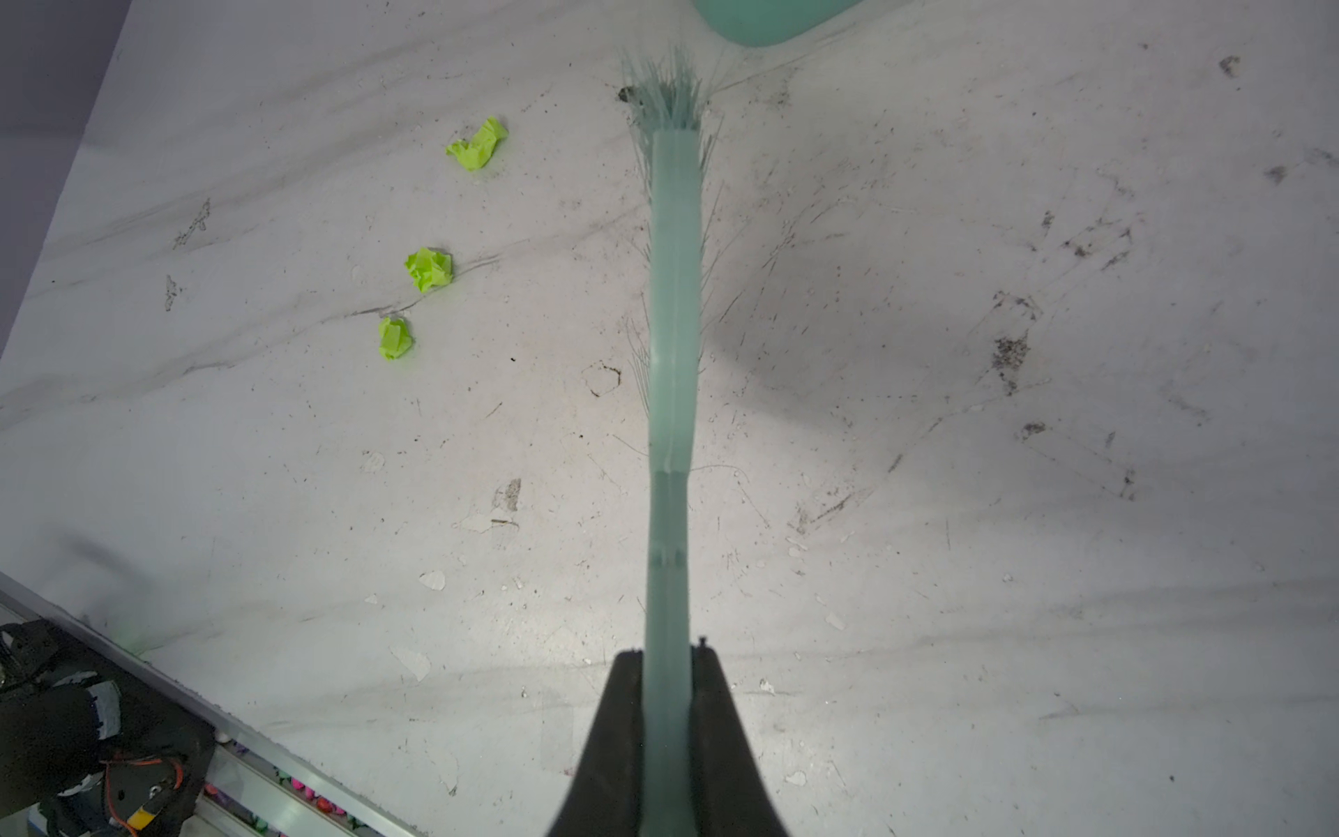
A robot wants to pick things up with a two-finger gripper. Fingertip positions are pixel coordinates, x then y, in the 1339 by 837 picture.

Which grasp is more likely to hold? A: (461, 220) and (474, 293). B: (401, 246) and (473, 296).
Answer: B

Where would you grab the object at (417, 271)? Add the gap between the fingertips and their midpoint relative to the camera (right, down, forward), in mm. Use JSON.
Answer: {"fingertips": [[416, 305], [451, 241]], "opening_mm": 47, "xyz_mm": [-152, -83, 316]}

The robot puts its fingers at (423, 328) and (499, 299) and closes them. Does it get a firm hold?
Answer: No

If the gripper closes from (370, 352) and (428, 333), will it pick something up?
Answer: Yes

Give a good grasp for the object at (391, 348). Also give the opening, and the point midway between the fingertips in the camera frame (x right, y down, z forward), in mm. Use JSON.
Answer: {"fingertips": [[375, 348], [421, 331]], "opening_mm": 36, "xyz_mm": [-176, -41, 315]}

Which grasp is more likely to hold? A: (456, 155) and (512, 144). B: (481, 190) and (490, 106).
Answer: B

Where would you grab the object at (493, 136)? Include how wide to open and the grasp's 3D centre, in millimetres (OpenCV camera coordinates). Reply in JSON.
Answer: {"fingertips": [[472, 116], [491, 186]], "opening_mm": 54, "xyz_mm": [-122, -162, 320]}

